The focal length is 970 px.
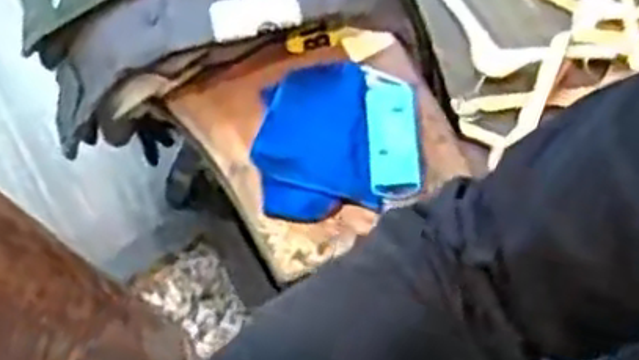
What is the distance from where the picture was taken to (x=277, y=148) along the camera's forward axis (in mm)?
1033

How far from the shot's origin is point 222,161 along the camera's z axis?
1.102 m

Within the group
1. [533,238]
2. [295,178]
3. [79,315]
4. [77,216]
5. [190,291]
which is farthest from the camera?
[77,216]

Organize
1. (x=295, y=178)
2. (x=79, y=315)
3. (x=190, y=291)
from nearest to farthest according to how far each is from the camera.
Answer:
(x=79, y=315), (x=295, y=178), (x=190, y=291)

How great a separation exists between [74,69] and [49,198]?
43.7 centimetres

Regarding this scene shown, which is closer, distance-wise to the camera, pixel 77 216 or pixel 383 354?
pixel 383 354

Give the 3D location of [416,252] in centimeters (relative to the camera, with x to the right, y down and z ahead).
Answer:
(3.6, 2.7, 35.9)

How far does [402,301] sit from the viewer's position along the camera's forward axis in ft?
1.153

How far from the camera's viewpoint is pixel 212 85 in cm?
107.5

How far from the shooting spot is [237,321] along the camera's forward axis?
54.71 inches

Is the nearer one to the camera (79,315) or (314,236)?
(79,315)

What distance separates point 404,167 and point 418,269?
0.663 metres

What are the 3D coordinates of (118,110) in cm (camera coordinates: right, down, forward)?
(-22.7, -7.8, 109.1)

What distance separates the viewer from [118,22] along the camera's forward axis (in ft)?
3.476

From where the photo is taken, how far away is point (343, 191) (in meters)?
1.010

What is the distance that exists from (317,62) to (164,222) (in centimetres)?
49.0

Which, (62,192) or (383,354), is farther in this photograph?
(62,192)

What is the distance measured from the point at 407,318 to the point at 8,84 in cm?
136.2

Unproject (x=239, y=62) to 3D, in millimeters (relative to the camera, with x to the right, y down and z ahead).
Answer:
(-88, -130, 1067)

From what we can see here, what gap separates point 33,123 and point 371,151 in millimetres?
762

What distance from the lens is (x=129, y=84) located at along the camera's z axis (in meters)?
1.069

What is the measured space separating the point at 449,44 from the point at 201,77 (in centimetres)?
56.0

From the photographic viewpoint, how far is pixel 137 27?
1040 mm
